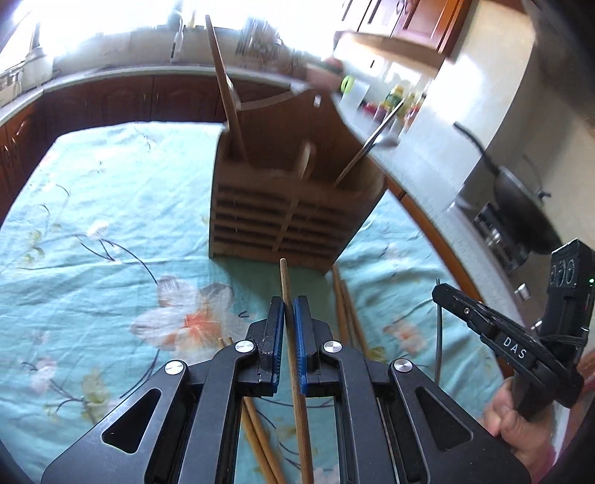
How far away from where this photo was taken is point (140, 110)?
0.85 metres

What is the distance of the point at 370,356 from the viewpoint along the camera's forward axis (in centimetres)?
21.6

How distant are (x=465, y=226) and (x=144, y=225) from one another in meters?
0.63

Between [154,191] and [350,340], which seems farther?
[154,191]

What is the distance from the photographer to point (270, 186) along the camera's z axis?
0.592 ft

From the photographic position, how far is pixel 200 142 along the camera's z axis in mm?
395

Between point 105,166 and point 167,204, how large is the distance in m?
0.17

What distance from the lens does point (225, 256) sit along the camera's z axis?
0.25m

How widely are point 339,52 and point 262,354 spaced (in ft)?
7.05

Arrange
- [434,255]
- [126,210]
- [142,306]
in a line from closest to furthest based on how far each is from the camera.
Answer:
[142,306], [126,210], [434,255]

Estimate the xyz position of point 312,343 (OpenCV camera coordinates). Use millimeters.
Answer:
(10, 36, 78)

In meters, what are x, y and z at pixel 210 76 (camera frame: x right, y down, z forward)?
(-0.373, -0.825, 0.860)

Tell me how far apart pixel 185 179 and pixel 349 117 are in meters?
0.70

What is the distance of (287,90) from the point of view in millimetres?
1036

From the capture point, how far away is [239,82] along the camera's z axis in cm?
93.6

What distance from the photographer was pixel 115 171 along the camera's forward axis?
27.9cm

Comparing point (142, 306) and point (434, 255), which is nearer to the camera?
point (142, 306)

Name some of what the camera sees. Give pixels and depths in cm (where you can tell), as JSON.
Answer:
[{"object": "wooden spatula", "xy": [225, 92]}, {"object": "slatted wooden utensil holder", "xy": [290, 209], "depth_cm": 19.9}, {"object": "wooden chopstick", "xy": [288, 298]}, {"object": "wok", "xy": [528, 209]}]
